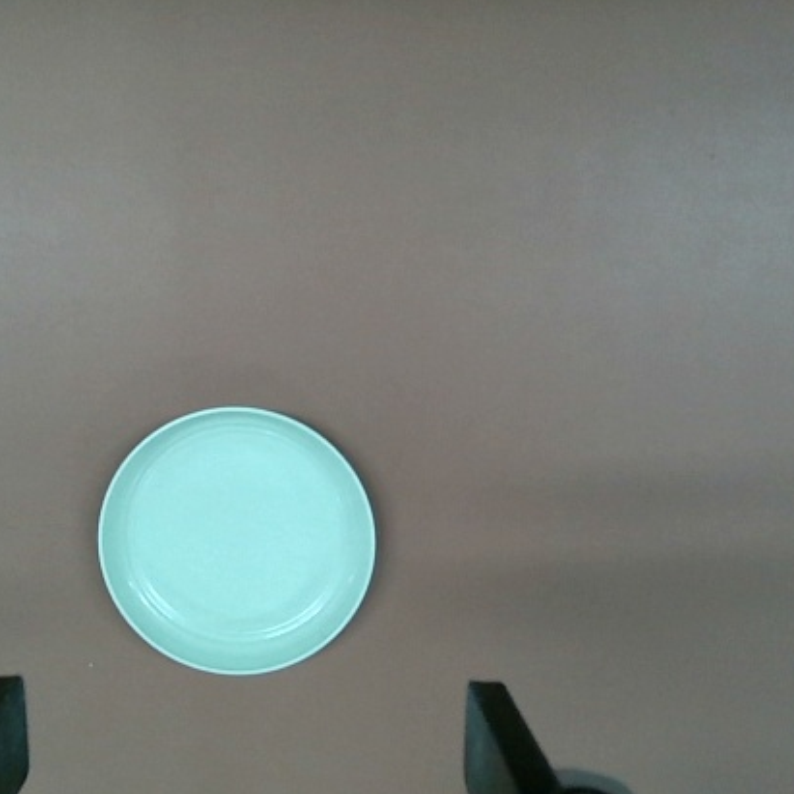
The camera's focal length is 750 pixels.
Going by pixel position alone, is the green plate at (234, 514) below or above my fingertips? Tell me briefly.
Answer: The green plate at (234, 514) appears above the fingertips in the 2D image.
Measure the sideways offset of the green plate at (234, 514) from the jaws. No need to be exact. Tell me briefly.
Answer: About 35 mm to the left.
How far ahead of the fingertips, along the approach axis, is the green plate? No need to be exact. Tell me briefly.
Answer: Still 385 mm.
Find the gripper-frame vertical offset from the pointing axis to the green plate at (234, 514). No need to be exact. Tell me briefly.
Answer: Go 50 mm down.
